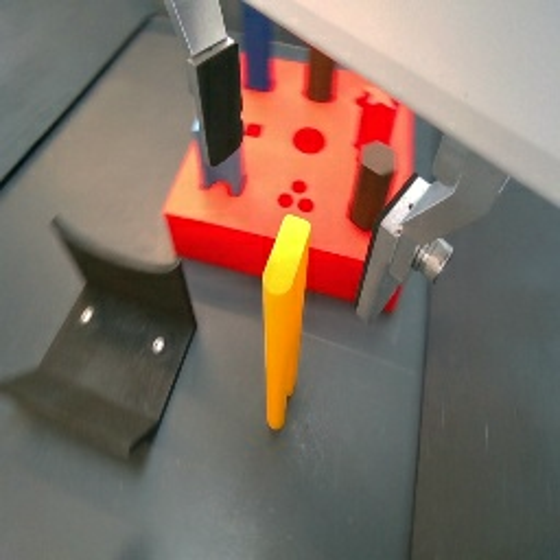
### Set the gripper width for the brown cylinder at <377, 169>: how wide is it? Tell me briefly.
The true width of the brown cylinder at <377, 169> is 0.025 m.

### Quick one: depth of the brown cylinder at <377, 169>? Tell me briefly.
The camera is separated from the brown cylinder at <377, 169> by 0.276 m.

